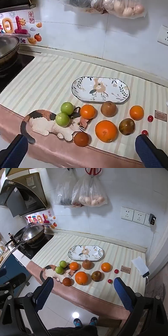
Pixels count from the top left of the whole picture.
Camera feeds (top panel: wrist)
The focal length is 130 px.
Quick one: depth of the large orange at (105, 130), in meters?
0.430m.

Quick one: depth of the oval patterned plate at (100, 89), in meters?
0.643m.

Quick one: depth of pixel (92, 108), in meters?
0.518m.

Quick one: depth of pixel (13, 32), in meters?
0.841m.

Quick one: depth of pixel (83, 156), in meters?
0.420m.

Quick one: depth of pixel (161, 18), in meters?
0.477m.

